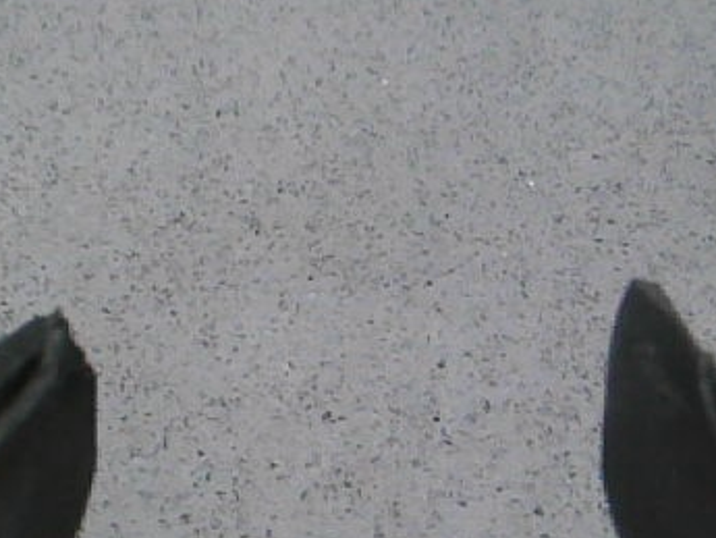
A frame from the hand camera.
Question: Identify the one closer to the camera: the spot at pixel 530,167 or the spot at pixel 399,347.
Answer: The spot at pixel 399,347

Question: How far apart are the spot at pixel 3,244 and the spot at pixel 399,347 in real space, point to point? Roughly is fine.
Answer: Around 145 mm

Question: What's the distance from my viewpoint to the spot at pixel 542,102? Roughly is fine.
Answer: Around 416 mm

